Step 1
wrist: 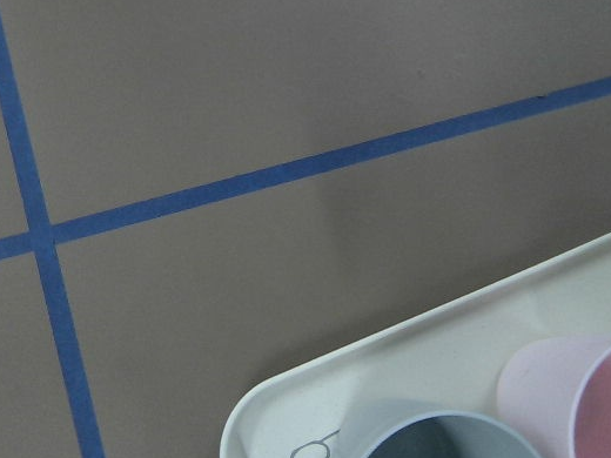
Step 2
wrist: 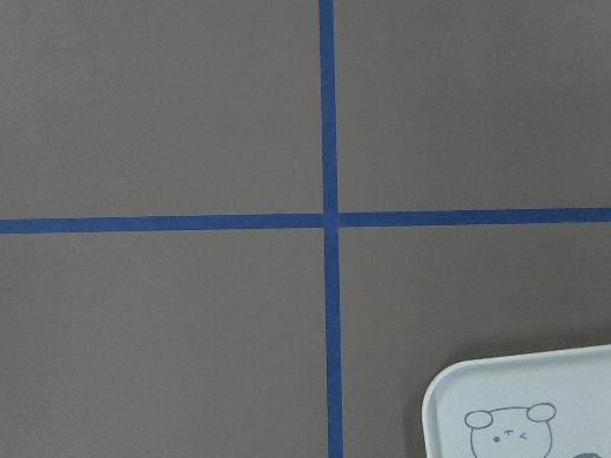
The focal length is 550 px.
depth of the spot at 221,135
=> 14.7 inches
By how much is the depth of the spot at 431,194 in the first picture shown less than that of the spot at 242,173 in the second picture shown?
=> 3.7 inches
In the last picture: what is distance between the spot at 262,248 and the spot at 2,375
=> 7.7 inches
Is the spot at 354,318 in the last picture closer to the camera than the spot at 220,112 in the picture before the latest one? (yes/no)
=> no
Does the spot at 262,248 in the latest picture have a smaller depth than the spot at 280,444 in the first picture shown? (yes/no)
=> no
